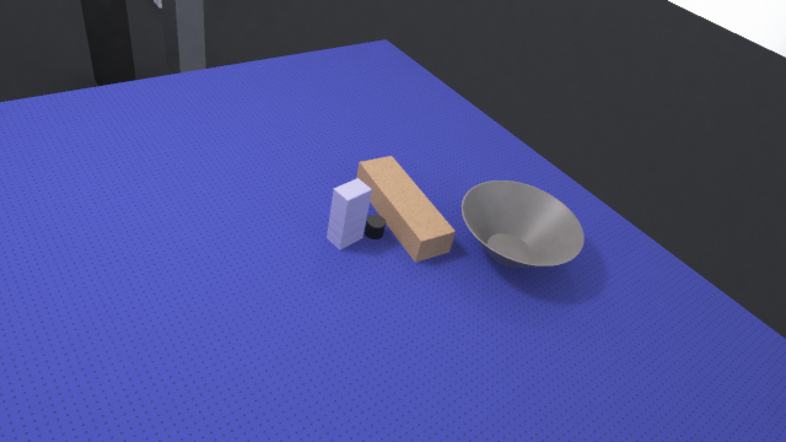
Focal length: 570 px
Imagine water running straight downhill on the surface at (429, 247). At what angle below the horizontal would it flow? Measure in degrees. 90°.
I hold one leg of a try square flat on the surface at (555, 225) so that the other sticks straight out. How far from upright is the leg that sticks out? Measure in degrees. 49°.
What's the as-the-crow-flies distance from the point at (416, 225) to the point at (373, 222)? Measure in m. 0.059 metres.
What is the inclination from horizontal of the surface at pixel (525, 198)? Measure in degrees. 49°.
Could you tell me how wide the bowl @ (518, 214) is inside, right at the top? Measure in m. 0.164 metres.
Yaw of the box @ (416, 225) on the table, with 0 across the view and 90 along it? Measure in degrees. 60°.
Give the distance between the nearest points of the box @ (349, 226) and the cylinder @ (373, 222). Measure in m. 0.007 metres.
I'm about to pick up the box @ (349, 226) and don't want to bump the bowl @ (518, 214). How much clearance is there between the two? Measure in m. 0.124 metres.
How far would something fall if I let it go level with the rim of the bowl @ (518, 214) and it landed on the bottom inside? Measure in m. 0.057 metres.
